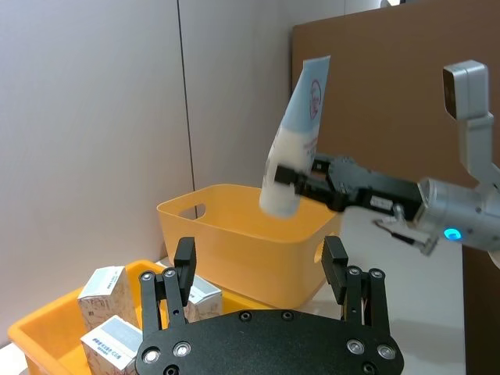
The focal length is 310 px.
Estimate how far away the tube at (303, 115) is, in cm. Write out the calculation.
True size ≈ 16.7 cm
Endpoints: (274, 215), (320, 58)
Size in the image = √((320 - 274)² + (215 - 58)²) = 164 px
Distance from the camera = focal length · true size / size in the image = 310 · 16.7 / 164 = 31.6 cm
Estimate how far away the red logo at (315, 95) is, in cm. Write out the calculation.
True size ≈ 3.5 cm
Endpoints: (314, 117), (316, 80)
Size in the image = √((316 - 314)² + (117 - 80)²) = 37 px
Distance from the camera = focal length · true size / size in the image = 310 · 3.5 / 37 = 29.3 cm
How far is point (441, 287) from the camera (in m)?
0.495
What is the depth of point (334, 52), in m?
0.841
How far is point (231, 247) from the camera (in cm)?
45.3
